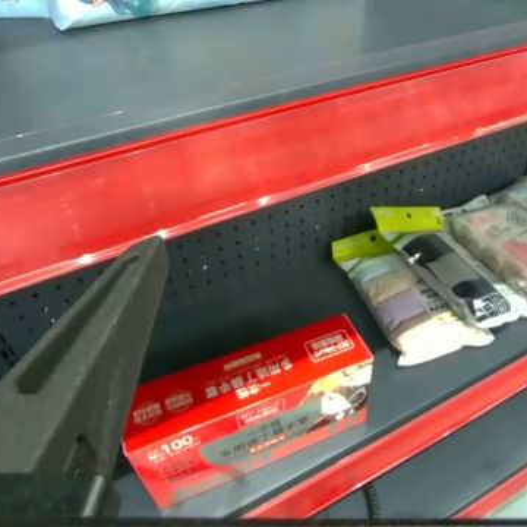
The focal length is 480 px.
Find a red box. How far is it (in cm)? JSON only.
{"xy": [252, 403], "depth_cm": 44.6}
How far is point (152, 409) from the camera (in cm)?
44.9
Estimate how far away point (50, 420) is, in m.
0.073
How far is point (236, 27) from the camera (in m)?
0.280
